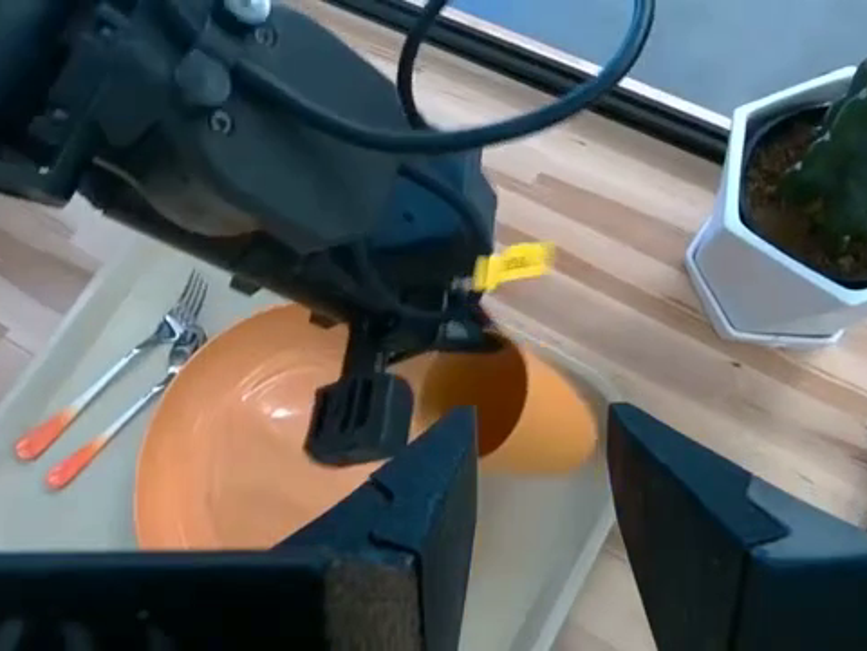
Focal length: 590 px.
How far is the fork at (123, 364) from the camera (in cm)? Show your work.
Physical span ≈ 19.6 cm
Edges: (25, 460), (207, 284)
Apparent span = sqrt((207 - 25)^2 + (460 - 284)^2) = 253 px
Distance from the camera = focal length * physical span / apparent span = 590 * 19.6 / 253 = 45.7 cm
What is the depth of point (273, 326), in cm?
45.2
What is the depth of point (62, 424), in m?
0.469
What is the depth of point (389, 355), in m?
0.274
